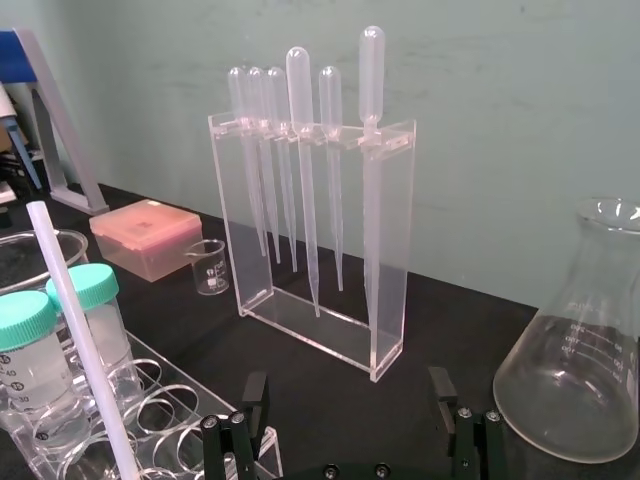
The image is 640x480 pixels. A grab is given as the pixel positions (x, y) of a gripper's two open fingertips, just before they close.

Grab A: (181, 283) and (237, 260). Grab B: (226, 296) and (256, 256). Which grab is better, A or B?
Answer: A

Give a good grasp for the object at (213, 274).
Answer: [[181, 278], [238, 265]]

